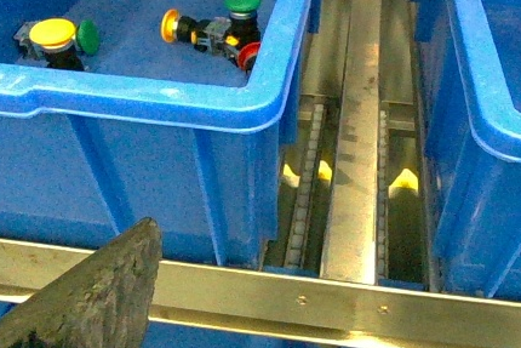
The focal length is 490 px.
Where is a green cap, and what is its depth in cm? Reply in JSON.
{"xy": [90, 38], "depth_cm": 52.3}
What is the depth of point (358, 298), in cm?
32.2
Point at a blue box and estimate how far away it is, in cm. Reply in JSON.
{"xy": [291, 33], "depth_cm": 27.4}
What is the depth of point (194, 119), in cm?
23.0
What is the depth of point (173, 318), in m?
0.346
